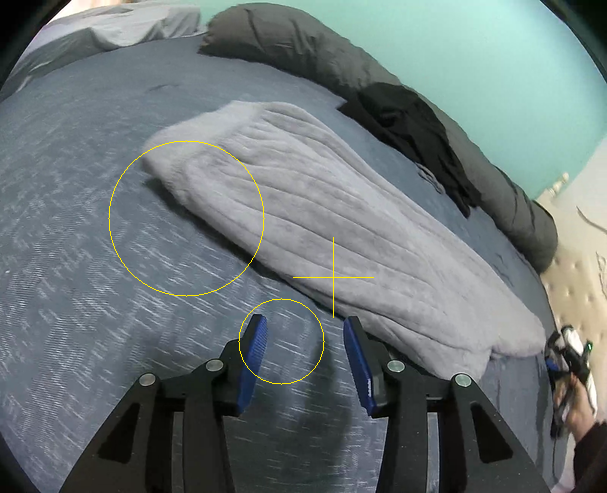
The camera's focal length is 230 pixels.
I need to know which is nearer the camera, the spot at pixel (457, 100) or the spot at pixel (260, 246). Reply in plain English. Between the spot at pixel (260, 246) and the spot at pixel (457, 100), the nearer to the camera turns out to be the spot at pixel (260, 246).
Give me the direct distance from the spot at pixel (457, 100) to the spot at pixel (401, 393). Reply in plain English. The distance of the spot at pixel (457, 100) from the spot at pixel (401, 393) is about 107.8 centimeters.
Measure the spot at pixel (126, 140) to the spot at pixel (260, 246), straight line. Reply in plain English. Measured point to point, the spot at pixel (126, 140) and the spot at pixel (260, 246) are 17.4 centimeters apart.
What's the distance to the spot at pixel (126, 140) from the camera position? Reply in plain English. Relative to the camera, the spot at pixel (126, 140) sits at a depth of 15.2 centimeters.
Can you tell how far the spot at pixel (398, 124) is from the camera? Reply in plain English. In this image, the depth of the spot at pixel (398, 124) is roughly 50.0 centimeters.
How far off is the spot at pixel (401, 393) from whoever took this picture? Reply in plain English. The camera is separated from the spot at pixel (401, 393) by 6.3 centimeters.
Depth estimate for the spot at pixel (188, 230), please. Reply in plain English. From where the picture was taken, the spot at pixel (188, 230) is about 14.3 centimeters away.
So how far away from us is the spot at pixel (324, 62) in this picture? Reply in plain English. The range from the camera to the spot at pixel (324, 62) is 49.0 centimeters.
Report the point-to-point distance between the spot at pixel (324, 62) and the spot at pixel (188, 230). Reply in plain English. As the crow flies, the spot at pixel (324, 62) to the spot at pixel (188, 230) is 65.2 centimeters.
